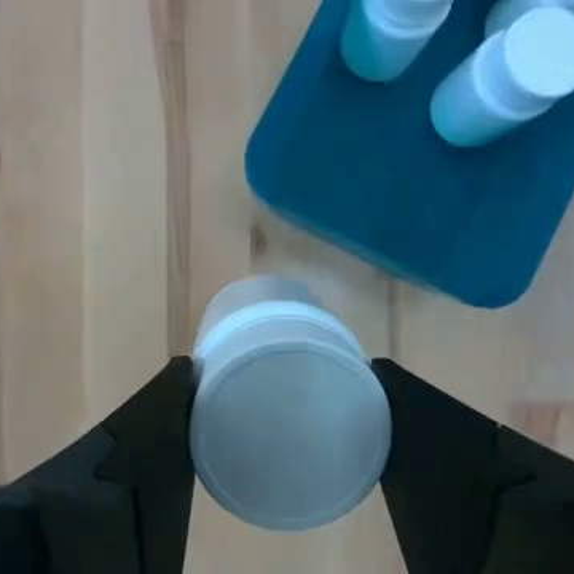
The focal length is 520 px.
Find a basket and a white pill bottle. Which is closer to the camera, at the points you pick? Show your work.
Basket: pixel (421, 224), depth ≈ 27.9 cm
White pill bottle: pixel (289, 423), depth ≈ 8.8 cm
Depths: 8.8 < 27.9
Closer: white pill bottle
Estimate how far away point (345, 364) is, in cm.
8.7
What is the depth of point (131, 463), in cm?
6.4
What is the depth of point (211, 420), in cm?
8.8
